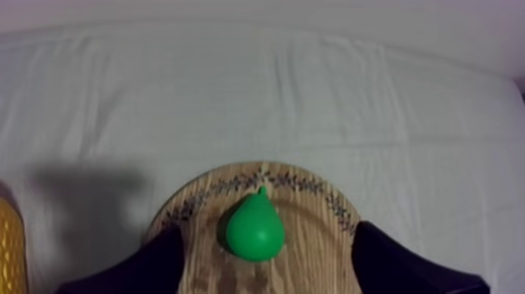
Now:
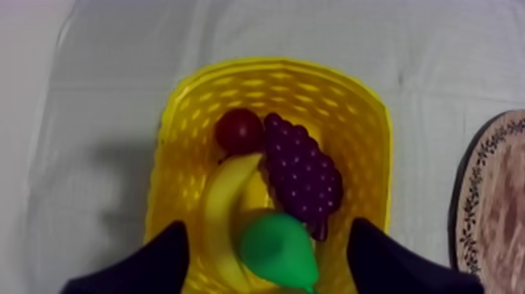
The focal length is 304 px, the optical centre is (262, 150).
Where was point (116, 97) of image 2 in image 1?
out of view
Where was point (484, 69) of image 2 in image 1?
[190, 124]
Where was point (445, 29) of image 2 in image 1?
[146, 87]
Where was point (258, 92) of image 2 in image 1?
out of view
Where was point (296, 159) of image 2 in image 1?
out of view
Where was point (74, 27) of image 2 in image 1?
out of view
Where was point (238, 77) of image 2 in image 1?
out of view
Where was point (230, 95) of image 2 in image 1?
out of view
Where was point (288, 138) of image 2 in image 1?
out of view
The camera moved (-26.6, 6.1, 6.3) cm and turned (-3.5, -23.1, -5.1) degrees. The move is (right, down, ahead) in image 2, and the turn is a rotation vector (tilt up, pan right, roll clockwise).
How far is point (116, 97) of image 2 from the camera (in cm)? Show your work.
Match in image 1: out of view, so can't triangulate
Depth ≈ 37.1 cm
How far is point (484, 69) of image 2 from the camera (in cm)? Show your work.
Match in image 1: (190, 124)
Lens distortion: too large to triangulate
Depth ≈ 35.8 cm
